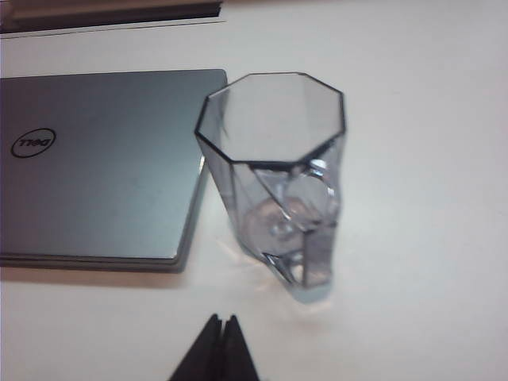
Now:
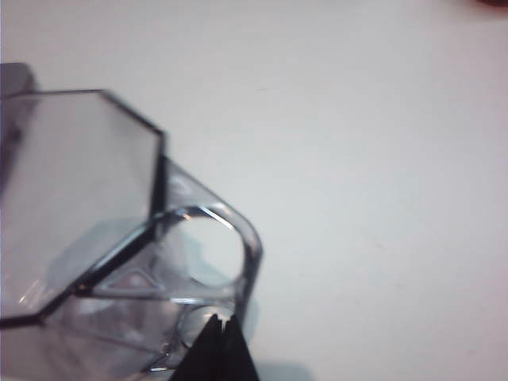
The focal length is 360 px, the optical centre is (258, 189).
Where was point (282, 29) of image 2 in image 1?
[419, 46]
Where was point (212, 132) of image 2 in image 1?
[360, 121]
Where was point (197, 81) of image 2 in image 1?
[347, 84]
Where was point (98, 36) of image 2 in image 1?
[270, 50]
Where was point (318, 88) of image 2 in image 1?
[451, 93]
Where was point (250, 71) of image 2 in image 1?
[391, 77]
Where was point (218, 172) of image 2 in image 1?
[366, 149]
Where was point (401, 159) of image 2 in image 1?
out of view
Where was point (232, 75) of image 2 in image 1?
[375, 80]
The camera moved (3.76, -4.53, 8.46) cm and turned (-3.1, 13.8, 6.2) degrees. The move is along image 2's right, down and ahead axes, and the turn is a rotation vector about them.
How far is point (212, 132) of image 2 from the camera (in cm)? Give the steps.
Same point in image 1: (360, 121)
Lens distortion: small
Corrected for the turn = (360, 121) rotated by (3.1, -13.8, -6.2) degrees = (263, 98)
Disparity in x = 263 - 212 = 51 px
Pixels from centre = 263 - 258 = 5 px
Depth = (focal length * move right - pixels from centre * move ahead) / disparity = (360 * 3.76 - 5 * 8.46) / 51 = (1353.6 - 42.3) / 51 = 1311.3 / 51 = 25.7 cm
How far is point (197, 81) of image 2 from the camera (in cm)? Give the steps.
Same point in image 1: (347, 84)
Lens distortion: small
Corrected for the turn = (347, 84) rotated by (3.1, -13.8, -6.2) degrees = (247, 61)
Disparity in x = 247 - 197 = 50 px
Pixels from centre = 247 - 258 = -11 px
Depth = (focal length * move right - pixels from centre * move ahead) / disparity = (360 * 3.76 - (-11) * 8.46) / 50 = (1353.6 - (-93.06)) / 50 = 1446.66 / 50 = 28.9 cm
